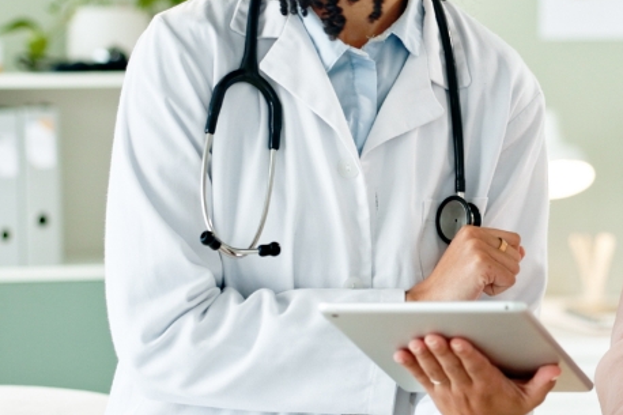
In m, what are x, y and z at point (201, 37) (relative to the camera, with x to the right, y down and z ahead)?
(-0.12, -0.19, 1.44)

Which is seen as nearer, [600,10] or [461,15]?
[461,15]

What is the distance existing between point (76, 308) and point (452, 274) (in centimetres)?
171

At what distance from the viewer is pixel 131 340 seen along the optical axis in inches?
54.4

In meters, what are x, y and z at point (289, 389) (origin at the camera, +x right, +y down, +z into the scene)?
(-0.02, 0.19, 1.34)

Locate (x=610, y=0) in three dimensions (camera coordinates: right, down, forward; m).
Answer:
(0.75, -0.52, 3.06)

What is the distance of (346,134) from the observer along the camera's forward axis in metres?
1.40

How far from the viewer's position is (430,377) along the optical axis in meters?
1.22

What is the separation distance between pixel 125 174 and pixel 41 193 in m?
1.48

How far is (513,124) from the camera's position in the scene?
4.94ft

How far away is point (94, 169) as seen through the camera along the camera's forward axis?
10.2 ft

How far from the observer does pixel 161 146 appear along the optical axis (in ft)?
4.58

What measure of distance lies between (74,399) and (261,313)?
0.95 metres

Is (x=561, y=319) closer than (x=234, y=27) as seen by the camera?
No

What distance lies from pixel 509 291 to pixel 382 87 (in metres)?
0.28

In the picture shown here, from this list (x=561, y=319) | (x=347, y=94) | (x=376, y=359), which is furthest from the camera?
(x=561, y=319)

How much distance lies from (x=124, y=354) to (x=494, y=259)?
43cm

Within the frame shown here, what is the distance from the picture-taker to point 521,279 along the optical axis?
1459 millimetres

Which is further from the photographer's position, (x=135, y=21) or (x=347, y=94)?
(x=135, y=21)

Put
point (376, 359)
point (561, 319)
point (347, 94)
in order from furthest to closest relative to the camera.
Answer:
1. point (561, 319)
2. point (347, 94)
3. point (376, 359)

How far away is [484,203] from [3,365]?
5.57 ft

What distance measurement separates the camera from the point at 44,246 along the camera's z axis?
2.86 m

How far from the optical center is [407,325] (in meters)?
1.12
